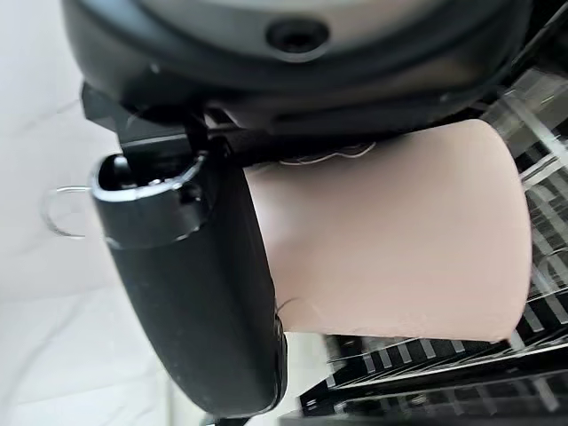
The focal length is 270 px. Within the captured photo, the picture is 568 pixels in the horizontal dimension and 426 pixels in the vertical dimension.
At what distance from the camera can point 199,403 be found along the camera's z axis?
81mm

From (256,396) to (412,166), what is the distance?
8.8 cm

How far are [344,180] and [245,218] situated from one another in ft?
0.140

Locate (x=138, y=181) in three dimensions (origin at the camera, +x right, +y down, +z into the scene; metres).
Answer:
(-0.031, -0.008, 0.058)

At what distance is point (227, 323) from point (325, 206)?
0.051 metres

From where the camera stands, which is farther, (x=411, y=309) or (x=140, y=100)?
(x=411, y=309)

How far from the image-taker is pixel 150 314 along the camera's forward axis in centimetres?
6.3

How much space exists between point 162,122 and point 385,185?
7.0cm

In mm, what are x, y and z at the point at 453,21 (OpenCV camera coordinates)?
(26, -31, 41)

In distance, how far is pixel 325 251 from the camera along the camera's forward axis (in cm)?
9.7

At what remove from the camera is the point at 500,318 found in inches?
3.71

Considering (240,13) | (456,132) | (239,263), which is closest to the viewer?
(240,13)

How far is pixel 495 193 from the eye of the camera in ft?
0.281

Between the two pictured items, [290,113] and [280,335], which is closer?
[290,113]

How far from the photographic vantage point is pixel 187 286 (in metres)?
0.059

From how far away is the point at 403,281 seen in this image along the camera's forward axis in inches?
3.73

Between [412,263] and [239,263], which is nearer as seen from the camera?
[239,263]

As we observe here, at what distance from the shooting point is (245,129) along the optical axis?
0.064 m

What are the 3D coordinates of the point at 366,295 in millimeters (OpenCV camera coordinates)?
(31, 27, 98)

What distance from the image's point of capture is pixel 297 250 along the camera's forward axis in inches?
3.84

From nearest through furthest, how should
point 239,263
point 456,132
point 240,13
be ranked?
point 240,13 < point 239,263 < point 456,132

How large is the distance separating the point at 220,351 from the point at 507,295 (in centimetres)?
9.6

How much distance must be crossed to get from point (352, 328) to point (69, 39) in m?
0.111
